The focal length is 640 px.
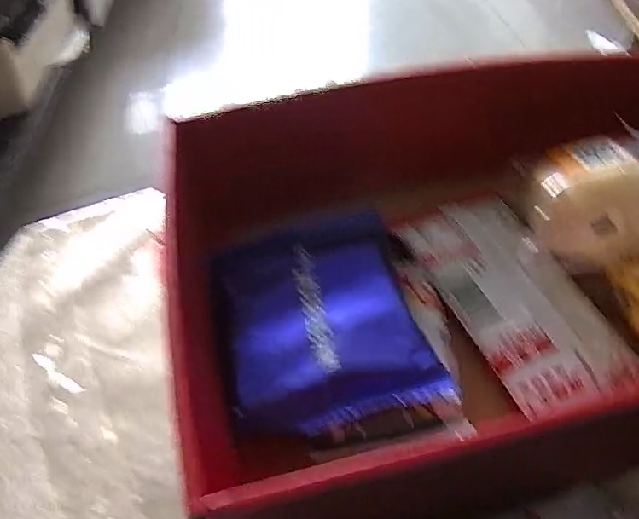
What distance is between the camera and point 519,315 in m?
0.239

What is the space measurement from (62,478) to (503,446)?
17.3 cm

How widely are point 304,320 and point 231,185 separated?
0.284 ft

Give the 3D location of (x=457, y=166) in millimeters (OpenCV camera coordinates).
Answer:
(65, -46, 301)

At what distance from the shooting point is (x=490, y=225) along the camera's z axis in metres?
0.275

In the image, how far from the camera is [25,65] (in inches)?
27.17

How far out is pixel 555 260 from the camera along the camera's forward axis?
9.03 inches

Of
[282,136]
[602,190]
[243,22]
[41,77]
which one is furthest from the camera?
[243,22]

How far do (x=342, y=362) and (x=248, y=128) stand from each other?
4.61 inches

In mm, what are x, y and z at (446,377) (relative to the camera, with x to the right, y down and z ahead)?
(42, 38, 203)

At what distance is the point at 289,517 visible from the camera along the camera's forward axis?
157mm

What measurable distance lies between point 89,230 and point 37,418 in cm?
10.7

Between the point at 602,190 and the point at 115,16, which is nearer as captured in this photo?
the point at 602,190

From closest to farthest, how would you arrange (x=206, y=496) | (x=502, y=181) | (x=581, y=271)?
1. (x=206, y=496)
2. (x=581, y=271)
3. (x=502, y=181)

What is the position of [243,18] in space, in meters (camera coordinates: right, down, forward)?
(-0.149, -0.439, 1.090)

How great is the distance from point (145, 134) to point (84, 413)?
26.31 inches

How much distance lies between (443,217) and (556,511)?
0.142 m

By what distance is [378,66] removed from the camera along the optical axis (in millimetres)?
915

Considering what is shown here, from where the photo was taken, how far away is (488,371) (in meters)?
0.233

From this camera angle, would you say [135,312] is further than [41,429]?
Yes

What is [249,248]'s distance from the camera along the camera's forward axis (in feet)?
0.870

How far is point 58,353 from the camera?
0.270m

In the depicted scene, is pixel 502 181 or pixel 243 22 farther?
pixel 243 22
